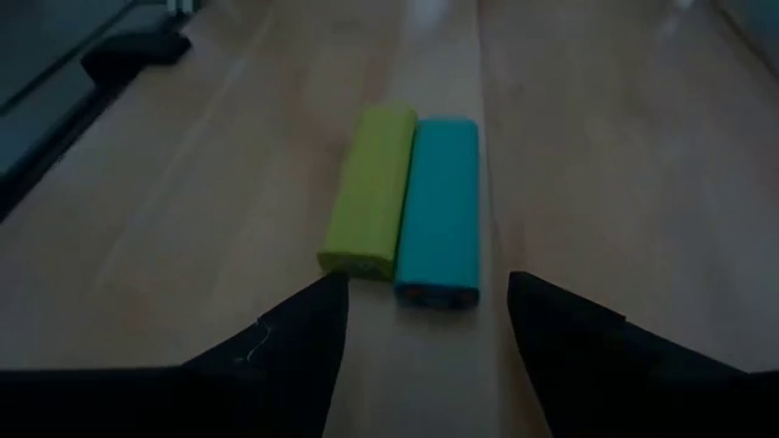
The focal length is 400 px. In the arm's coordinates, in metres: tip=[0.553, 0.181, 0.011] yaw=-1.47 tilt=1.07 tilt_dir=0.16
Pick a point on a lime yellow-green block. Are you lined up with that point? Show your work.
Lime yellow-green block: at (358, 251)
Going straight down, the gripper lands at: (431, 294)
Offset right in the picture: about -0.022 m
Offset up in the picture: about 0.014 m
Picture right, in the arm's axes = (cos(yaw), sin(yaw)) = (cos(-1.47), sin(-1.47)) = (0.101, -0.995)
Picture up, in the arm's axes = (-sin(yaw), cos(yaw)) = (0.995, 0.101)
Move = offset right * picture right + offset up * picture up = -0.022 * (0.101, -0.995) + 0.014 * (0.995, 0.101) = (0.012, 0.023) m
Target = tip + move = (0.553, 0.181) + (0.012, 0.023) = (0.565, 0.204) m
Distance to move = sqrt(0.012^2 + 0.023^2) = 0.026 m
Lined up (within 0.02 m)? 0.026 >= 0.02, so no
